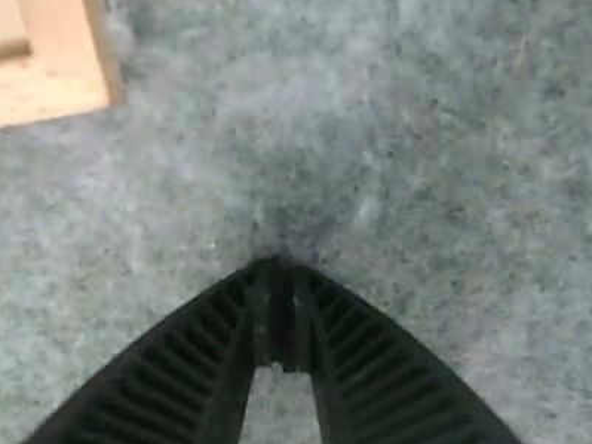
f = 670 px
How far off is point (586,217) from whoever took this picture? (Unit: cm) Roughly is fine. 12 centimetres.
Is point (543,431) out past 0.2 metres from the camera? No.
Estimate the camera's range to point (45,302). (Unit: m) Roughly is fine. 0.12 metres.
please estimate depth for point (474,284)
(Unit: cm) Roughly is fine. 12 centimetres.
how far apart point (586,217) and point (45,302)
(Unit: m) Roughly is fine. 0.10 metres.
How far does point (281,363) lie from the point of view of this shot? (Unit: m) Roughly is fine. 0.12 metres.
